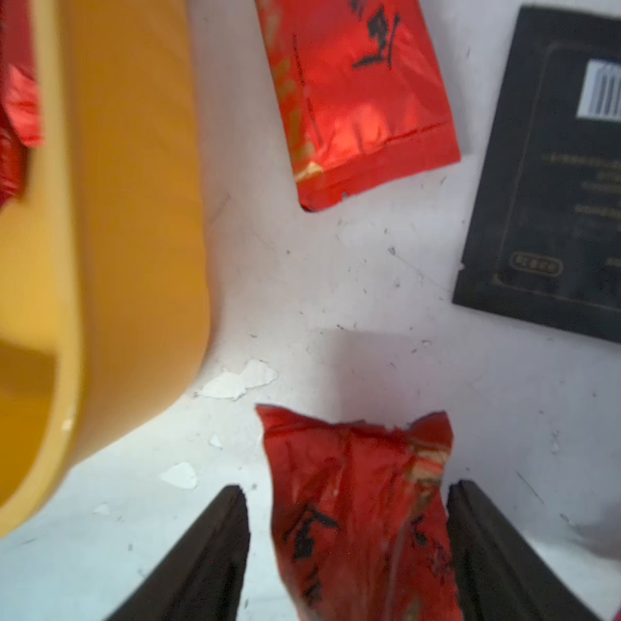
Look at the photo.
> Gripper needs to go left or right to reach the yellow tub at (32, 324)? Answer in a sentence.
I'm going with left.
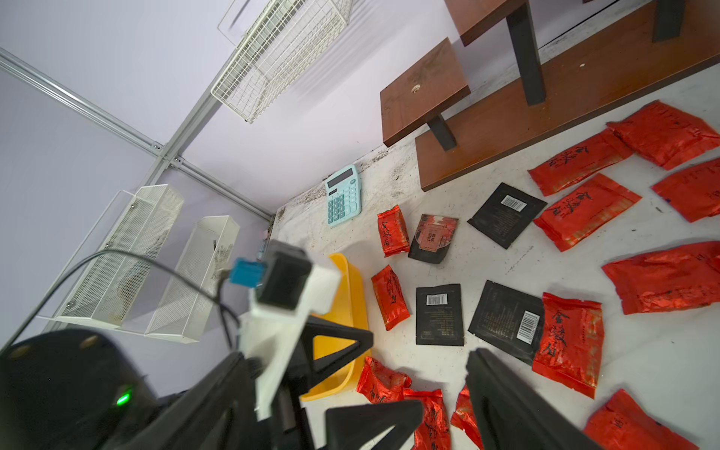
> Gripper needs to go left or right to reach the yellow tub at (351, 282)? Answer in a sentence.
I'm going with left.
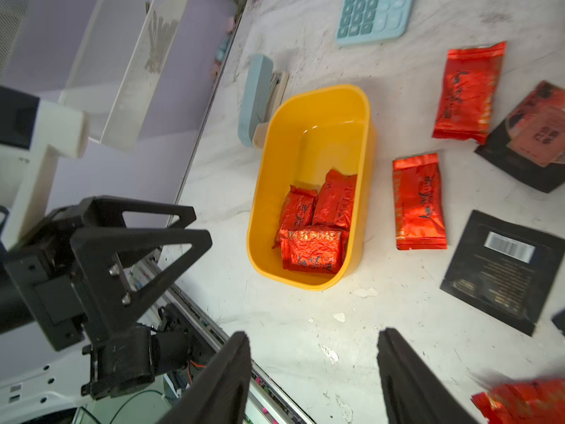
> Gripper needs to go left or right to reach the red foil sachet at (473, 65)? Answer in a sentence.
I'm going with right.
